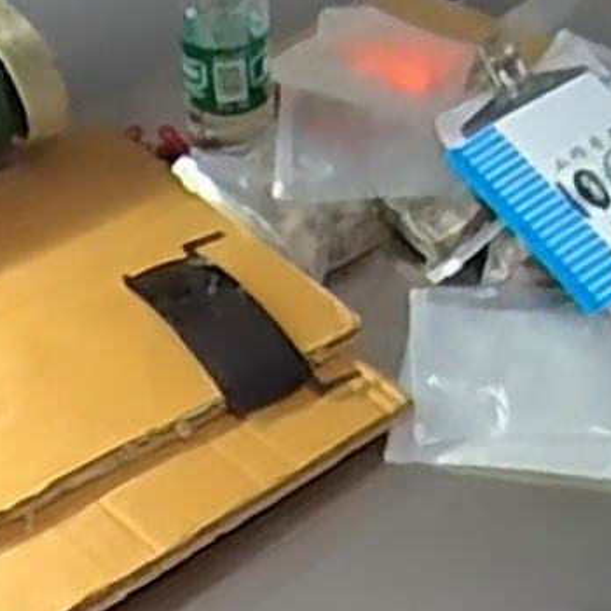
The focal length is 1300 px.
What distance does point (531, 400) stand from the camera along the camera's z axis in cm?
80.4

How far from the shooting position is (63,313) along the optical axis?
2.789 ft

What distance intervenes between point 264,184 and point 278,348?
169mm

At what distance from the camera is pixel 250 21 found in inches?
37.84

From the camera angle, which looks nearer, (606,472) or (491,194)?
(606,472)

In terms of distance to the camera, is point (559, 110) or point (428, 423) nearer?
point (428, 423)

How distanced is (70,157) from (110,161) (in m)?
0.033

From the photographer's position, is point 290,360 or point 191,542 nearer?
point 191,542

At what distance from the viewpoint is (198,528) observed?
0.715m

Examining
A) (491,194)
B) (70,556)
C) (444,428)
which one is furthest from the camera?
(491,194)

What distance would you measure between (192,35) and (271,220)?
5.83 inches

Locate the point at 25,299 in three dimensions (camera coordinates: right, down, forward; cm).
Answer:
(-18.3, -0.3, 86.4)

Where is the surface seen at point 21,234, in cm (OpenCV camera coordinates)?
(-19.6, -4.8, 92.5)

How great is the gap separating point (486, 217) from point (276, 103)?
0.193m

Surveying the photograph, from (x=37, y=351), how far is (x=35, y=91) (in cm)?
21.9

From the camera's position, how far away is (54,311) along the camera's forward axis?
0.853 meters

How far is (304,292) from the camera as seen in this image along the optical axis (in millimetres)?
860

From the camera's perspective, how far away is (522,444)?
30.51 inches

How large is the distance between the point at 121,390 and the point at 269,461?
0.355ft

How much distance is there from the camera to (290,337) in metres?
0.834

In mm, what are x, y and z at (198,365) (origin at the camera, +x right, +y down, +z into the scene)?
(-66, 38, 803)

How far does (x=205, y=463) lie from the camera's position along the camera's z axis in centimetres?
74.8

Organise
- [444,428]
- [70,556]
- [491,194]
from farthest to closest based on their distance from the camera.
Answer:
[491,194] → [444,428] → [70,556]
